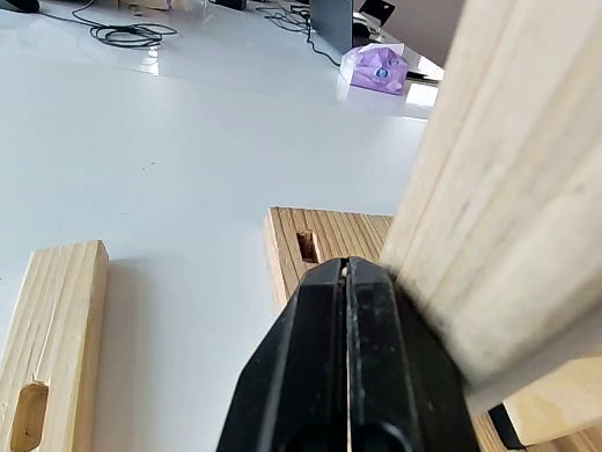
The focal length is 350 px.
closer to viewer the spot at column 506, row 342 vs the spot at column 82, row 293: the spot at column 506, row 342
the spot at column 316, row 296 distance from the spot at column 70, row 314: 0.163 m
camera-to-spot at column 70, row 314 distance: 0.185 m
